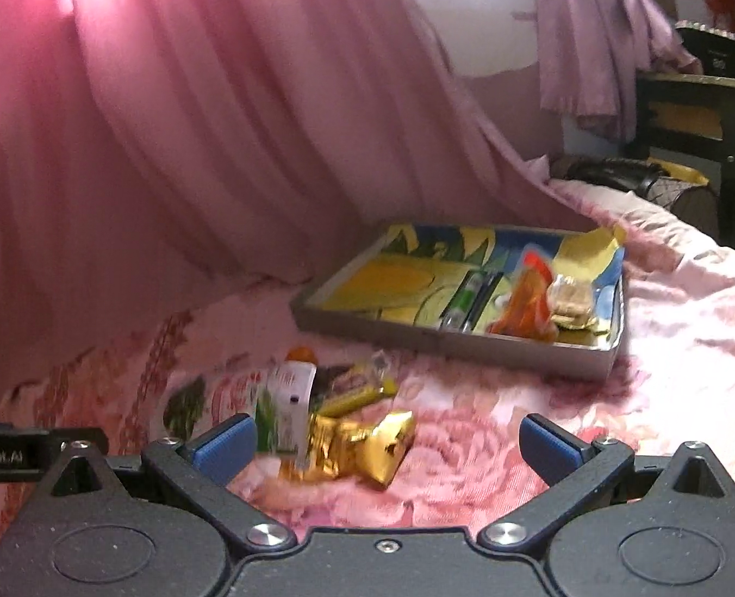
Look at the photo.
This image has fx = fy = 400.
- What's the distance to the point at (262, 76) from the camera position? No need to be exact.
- Approximately 0.58 m.
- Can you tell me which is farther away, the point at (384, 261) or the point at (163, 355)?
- The point at (384, 261).
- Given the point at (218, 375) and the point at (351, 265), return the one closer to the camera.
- The point at (218, 375).
